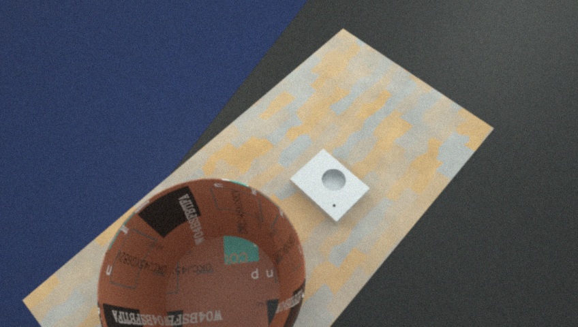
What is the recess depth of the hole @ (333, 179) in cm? 1.5
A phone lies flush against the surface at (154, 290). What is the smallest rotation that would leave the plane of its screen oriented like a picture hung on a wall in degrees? 20
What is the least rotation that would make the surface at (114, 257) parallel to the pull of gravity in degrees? 3
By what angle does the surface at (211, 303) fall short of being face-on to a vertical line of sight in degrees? 0
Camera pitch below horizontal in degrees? 64
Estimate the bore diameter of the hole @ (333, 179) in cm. 3.3
